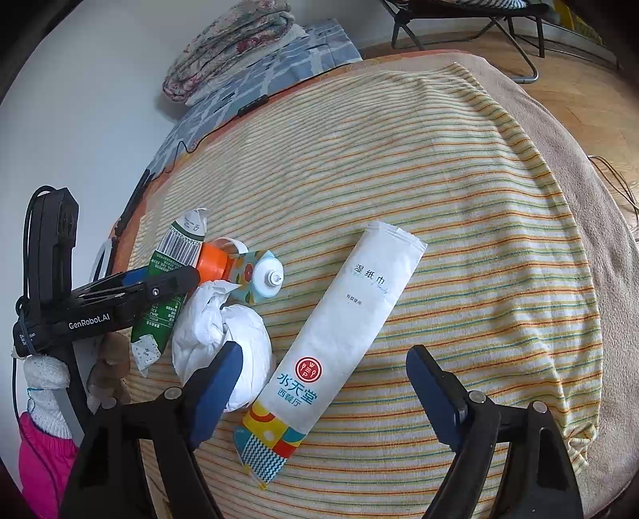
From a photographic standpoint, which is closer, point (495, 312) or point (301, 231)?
point (495, 312)

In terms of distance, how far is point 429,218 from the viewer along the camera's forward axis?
14.7 centimetres

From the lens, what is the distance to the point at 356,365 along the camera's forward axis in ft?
0.430

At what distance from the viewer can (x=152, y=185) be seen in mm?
513

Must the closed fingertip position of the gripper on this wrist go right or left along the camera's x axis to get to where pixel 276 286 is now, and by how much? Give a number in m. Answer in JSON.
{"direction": "left", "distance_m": 0.028}

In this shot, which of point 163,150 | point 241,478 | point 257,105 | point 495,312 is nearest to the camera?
point 495,312

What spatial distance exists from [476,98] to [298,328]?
273 millimetres

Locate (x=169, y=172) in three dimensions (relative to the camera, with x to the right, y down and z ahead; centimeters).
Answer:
(-36.0, -25.0, 46.4)

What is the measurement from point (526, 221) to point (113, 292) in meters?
0.275

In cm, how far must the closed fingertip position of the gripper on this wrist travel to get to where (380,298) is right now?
4.0

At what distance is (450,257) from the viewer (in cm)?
13.3

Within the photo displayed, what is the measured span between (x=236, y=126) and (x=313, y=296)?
12.94 inches

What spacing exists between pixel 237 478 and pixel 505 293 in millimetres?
228

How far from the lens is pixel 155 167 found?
0.696 meters

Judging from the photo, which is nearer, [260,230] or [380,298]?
[380,298]

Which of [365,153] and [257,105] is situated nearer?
[365,153]

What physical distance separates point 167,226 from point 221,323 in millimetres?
256

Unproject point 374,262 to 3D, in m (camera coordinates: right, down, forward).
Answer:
(0.030, -0.009, 0.140)

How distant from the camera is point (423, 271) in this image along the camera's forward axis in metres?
0.138

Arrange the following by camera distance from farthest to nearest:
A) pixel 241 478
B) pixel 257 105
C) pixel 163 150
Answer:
pixel 163 150 → pixel 257 105 → pixel 241 478

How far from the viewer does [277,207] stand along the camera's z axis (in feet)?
0.679

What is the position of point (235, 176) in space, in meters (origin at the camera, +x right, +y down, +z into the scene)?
(-0.101, -0.118, 0.259)

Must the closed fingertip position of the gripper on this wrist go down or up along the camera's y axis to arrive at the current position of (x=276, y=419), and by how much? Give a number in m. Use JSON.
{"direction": "down", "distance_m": 0.046}

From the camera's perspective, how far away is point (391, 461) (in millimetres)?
105

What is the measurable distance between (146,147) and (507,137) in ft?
4.335

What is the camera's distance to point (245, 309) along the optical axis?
153 millimetres

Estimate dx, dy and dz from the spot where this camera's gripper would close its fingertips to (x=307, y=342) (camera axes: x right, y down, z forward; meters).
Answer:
(-0.009, 0.000, 0.004)
